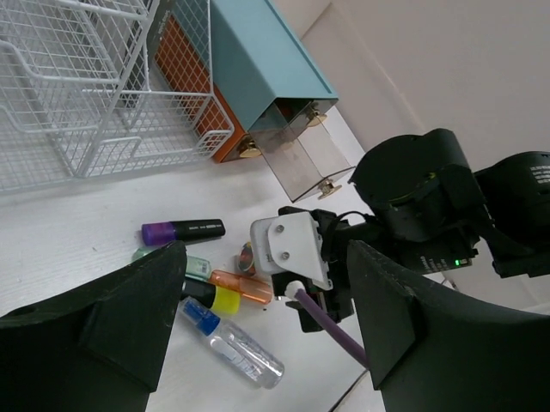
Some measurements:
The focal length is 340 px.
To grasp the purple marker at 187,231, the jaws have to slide left.
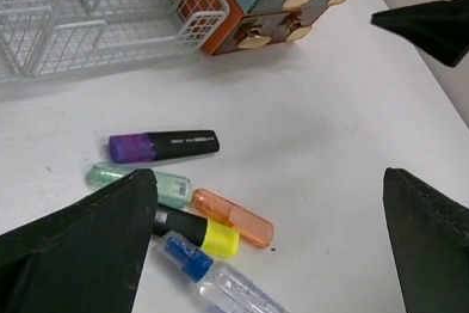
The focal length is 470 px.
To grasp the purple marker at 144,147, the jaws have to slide left.
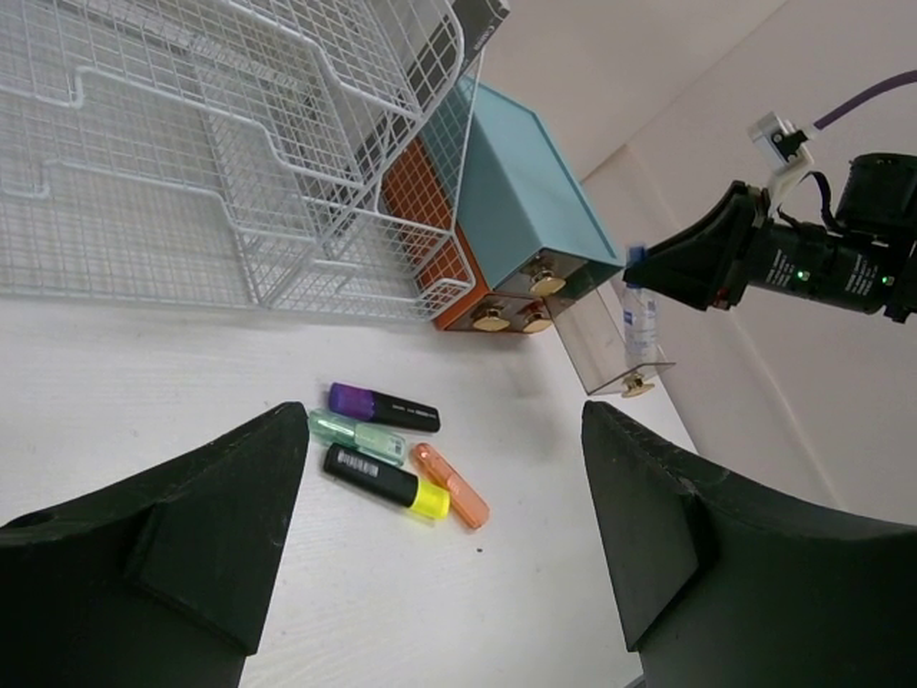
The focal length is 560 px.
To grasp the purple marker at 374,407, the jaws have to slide left.
